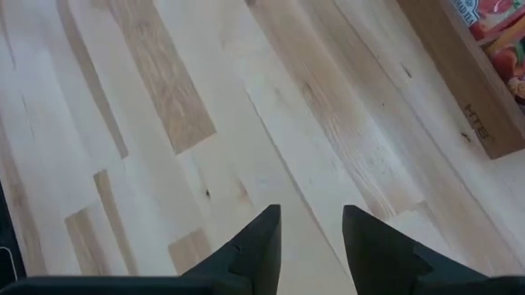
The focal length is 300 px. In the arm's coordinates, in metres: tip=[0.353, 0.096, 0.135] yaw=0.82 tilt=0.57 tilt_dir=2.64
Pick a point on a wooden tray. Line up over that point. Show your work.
Wooden tray: pixel (507, 135)
Where the gripper would land: (323, 218)
Error right in the image ≈ 0.138 m
Error up in the image ≈ 0.060 m
Image right, in the arm's axes = (cos(yaw), sin(yaw)) = (cos(0.82), sin(0.82)) = (0.682, 0.731)
Image up, in the arm's axes = (-sin(yaw), cos(yaw)) = (-0.731, 0.682)
Move = error right × image right + error up × image up = 0.138 × (0.682, 0.731) + 0.060 × (-0.731, 0.682) = (0.050, 0.142) m
Goal = tip + move = (0.353, 0.096) + (0.050, 0.142) = (0.403, 0.238) m
Length of the move = √(0.050² + 0.142²) = 0.151 m
Lined up already (within 0.02 m)? 0.151 ≥ 0.02, so no
